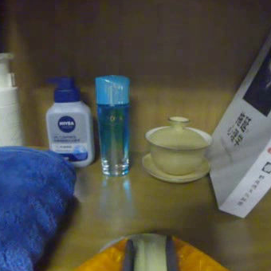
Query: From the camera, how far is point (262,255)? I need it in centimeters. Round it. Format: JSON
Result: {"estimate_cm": 18}
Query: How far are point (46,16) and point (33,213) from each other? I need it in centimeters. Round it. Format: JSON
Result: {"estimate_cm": 34}
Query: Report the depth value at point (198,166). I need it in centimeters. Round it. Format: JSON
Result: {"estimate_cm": 30}
